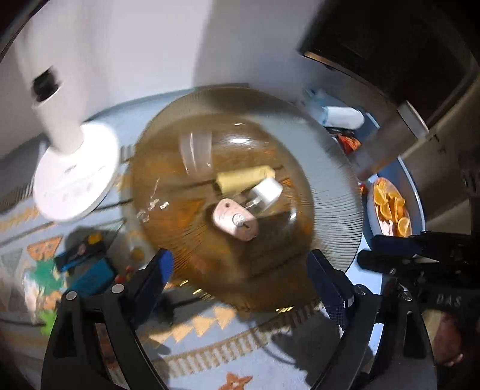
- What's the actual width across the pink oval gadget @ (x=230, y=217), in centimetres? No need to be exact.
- I'd say 4 cm.
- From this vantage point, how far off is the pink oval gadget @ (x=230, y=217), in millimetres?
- Maybe 207 mm.
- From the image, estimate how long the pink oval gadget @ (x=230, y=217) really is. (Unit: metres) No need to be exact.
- close to 0.06 m
